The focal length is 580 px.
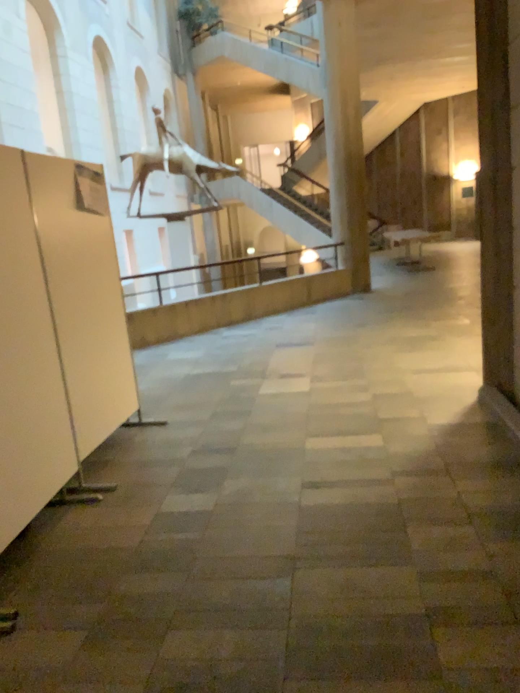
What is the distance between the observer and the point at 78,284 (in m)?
3.66

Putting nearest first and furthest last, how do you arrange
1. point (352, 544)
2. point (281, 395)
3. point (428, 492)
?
point (352, 544) → point (428, 492) → point (281, 395)

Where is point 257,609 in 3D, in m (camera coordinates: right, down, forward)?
(-0.01, 1.01, 2.24)

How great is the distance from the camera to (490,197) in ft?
13.1

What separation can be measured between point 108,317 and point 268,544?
2.12m

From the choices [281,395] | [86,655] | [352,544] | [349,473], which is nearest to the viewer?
[86,655]

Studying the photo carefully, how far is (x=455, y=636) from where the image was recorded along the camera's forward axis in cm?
201

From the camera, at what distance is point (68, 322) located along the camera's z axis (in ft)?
11.3

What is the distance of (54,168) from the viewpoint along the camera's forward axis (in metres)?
3.39

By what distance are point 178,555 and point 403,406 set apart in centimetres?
223

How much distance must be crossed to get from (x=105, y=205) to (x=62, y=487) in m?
2.06

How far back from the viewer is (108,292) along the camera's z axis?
13.6 ft

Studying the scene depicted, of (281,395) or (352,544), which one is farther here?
(281,395)

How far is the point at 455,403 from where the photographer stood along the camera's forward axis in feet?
13.9

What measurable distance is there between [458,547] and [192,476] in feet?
5.22

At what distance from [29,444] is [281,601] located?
146 centimetres

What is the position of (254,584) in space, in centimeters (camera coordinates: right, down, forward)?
(-3, 98, 239)

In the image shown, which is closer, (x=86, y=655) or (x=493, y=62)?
(x=86, y=655)

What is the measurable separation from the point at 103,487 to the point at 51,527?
45cm

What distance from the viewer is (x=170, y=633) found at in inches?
84.6

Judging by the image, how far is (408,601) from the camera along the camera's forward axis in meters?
2.20

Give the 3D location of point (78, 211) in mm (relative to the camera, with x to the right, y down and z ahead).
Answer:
(-1167, -852, 3730)

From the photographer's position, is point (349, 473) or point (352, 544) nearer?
point (352, 544)
